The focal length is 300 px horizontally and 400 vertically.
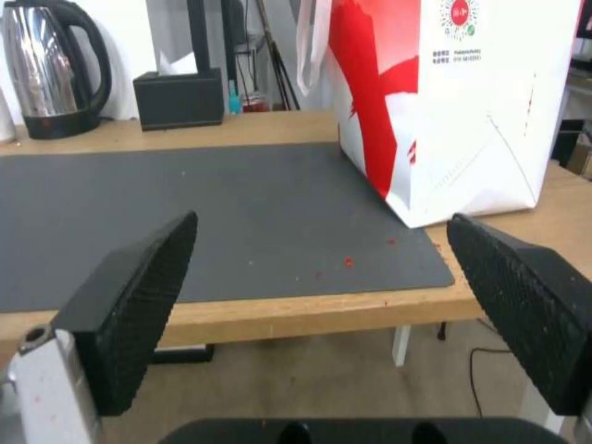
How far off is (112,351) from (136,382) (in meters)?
0.01

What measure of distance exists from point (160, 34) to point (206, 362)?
0.94m

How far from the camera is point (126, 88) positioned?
0.84 meters

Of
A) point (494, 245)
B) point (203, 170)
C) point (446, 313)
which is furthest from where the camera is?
point (203, 170)

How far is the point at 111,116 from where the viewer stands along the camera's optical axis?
861 millimetres

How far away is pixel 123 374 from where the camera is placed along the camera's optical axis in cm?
7.5

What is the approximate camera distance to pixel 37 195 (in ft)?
1.56

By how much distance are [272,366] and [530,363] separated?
124.4 centimetres

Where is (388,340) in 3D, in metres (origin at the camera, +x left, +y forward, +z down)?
(-0.410, 1.349, 0.403)

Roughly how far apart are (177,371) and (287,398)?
1.525ft

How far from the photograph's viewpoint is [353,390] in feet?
3.84

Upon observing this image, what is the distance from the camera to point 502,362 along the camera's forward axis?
4.132 feet

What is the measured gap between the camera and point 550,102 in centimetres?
36.1

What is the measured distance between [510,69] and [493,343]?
1.28 metres

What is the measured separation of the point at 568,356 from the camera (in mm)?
72

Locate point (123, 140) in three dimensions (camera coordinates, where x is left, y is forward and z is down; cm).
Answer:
(41.4, 70.4, -14.5)

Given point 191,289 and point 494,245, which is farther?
point 191,289

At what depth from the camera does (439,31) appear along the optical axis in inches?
13.02

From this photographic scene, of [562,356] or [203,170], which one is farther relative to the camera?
[203,170]

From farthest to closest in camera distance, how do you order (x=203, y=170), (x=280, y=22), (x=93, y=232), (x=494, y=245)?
1. (x=280, y=22)
2. (x=203, y=170)
3. (x=93, y=232)
4. (x=494, y=245)

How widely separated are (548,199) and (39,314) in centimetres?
64.9

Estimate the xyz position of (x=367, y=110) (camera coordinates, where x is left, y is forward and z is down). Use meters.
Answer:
(-0.091, 0.391, -0.109)

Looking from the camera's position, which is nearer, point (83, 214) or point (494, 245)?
point (494, 245)
